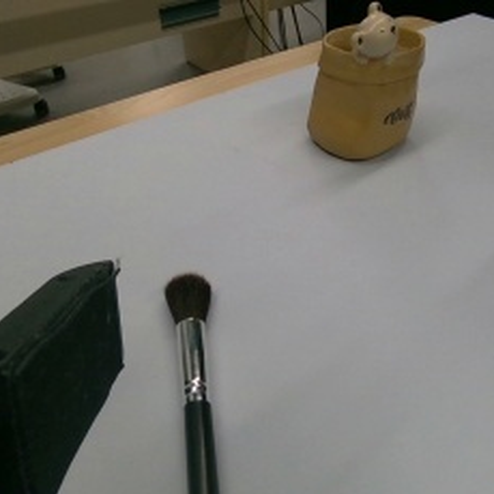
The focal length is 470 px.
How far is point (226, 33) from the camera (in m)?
1.777
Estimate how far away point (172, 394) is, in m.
0.216
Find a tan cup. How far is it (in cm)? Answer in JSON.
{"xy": [364, 93], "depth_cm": 32.3}
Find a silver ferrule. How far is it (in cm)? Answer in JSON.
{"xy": [190, 327], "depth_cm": 23.1}
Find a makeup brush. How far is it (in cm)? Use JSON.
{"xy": [187, 293], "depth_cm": 24.6}
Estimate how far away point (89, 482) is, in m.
0.187
